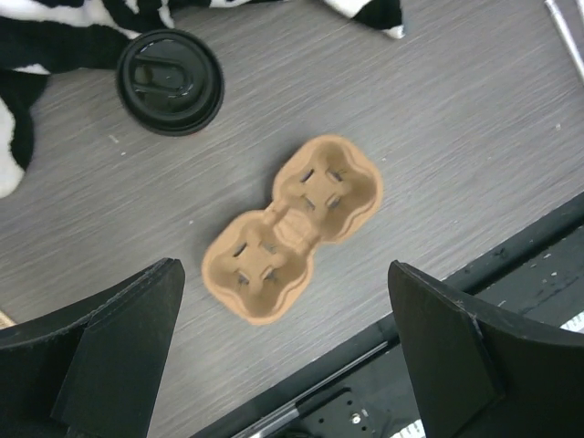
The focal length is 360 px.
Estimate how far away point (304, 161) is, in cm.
37.1
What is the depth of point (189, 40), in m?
0.29
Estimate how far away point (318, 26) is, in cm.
41.0
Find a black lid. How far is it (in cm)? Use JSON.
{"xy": [171, 86], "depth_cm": 29.2}
